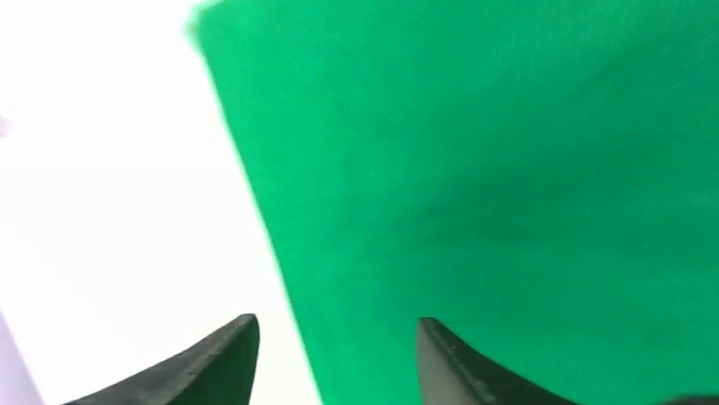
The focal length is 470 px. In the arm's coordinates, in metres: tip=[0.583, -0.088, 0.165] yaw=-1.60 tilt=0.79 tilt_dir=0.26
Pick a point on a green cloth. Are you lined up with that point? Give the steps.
Green cloth: pixel (500, 158)
Going straight down, the gripper lands at: (406, 270)
Error right in the image ≈ 0.049 m
Error up in the image ≈ 0.062 m
Image right, in the arm's axes = (cos(yaw), sin(yaw)) = (cos(-1.60), sin(-1.60)) = (-0.029, -1.000)
Image up, in the arm's axes = (-sin(yaw), cos(yaw)) = (1.000, -0.029)
Move = error right × image right + error up × image up = 0.049 × (-0.029, -1.000) + 0.062 × (1.000, -0.029) = (0.061, -0.051) m
Goal = tip + move = (0.583, -0.088) + (0.061, -0.051) = (0.644, -0.139) m
Length of the move = √(0.061² + (-0.051)²) = 0.080 m
Lined up (within 0.02 m)? 0.080 ≥ 0.02, so no
